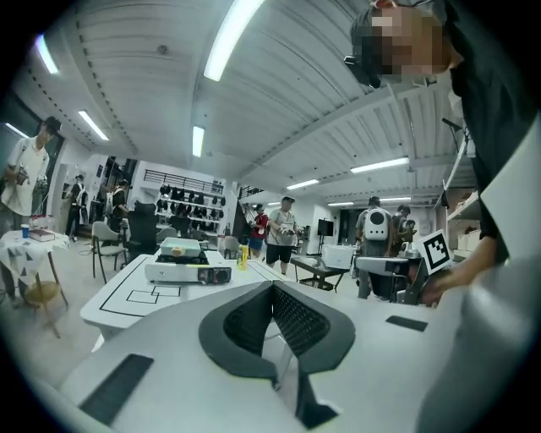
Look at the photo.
[request] Locate a yellow bottle with one point.
[reply] (x=242, y=254)
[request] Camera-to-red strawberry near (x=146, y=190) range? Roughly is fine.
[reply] not in this picture
[request] Let me know whether the spot at pixel (x=242, y=144) is farther from the camera than 1.6m. Yes or no?
[reply] yes
